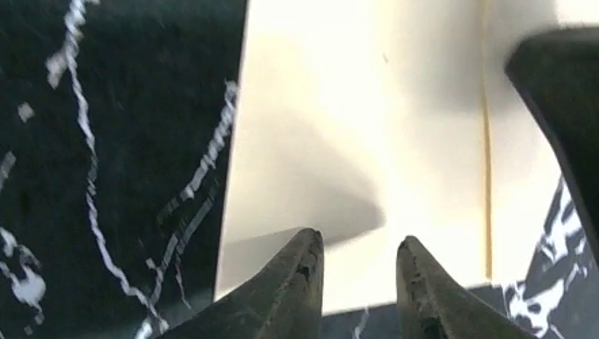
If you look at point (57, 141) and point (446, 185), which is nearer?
point (57, 141)

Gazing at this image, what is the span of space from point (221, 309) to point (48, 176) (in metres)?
0.048

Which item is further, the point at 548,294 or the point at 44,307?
the point at 548,294

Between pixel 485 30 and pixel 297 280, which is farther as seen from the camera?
pixel 485 30

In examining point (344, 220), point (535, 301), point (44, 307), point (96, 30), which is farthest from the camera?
point (535, 301)

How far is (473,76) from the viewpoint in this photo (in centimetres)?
15.0

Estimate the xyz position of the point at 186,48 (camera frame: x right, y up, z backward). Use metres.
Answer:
(-0.022, 0.024, -0.119)

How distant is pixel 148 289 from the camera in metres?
0.141

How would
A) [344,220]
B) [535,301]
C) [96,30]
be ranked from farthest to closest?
[535,301]
[344,220]
[96,30]

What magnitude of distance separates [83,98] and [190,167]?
2.6 centimetres

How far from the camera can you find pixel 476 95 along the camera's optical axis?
0.503ft

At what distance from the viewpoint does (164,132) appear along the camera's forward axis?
0.410 ft

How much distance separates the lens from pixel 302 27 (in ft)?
0.413

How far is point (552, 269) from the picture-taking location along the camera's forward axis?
0.672 ft

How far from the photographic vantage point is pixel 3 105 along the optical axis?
111 millimetres

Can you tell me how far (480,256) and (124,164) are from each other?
4.52 inches

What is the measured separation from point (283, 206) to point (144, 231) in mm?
33

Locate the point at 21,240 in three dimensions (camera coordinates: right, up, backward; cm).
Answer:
(-5.5, -1.4, -12.4)

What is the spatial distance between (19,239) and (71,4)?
48 mm

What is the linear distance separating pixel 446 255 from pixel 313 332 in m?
0.060

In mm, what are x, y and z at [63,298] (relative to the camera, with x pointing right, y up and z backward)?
(-51, -28, -133)

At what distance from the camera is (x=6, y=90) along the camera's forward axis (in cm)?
11.0

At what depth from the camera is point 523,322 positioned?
0.213 m
